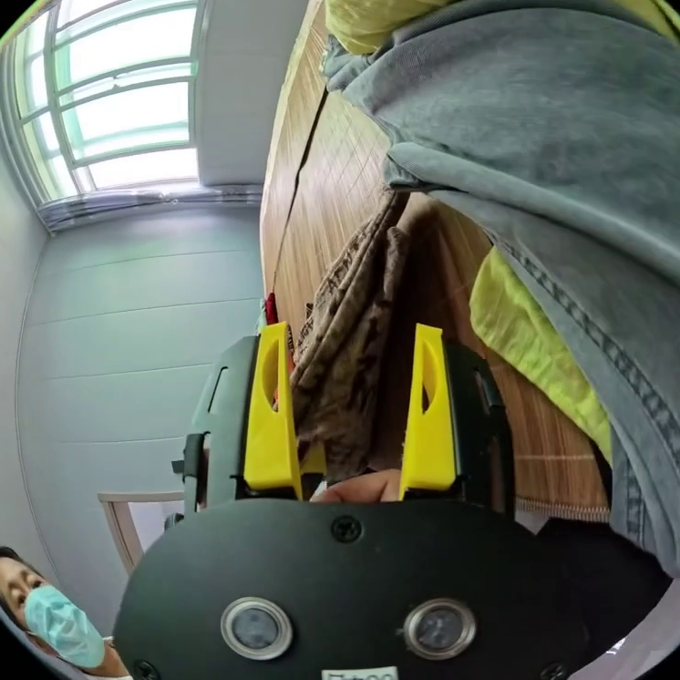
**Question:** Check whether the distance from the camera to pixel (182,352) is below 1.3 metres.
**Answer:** No

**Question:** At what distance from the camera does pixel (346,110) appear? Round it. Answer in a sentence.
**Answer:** The z-distance from the camera to pixel (346,110) is 0.3 metres.

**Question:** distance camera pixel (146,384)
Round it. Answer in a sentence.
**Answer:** The image puts pixel (146,384) at a depth of 1.7 metres.

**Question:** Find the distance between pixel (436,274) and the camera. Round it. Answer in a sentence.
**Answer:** The depth at pixel (436,274) is 0.2 metres.

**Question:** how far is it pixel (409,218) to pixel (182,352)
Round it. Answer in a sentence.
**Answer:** The 3D distance between pixel (409,218) and pixel (182,352) comes to 2.1 metres.

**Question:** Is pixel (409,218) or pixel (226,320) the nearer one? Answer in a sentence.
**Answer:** Measured from the camera, the closer of pixel (409,218) and pixel (226,320) is pixel (409,218).

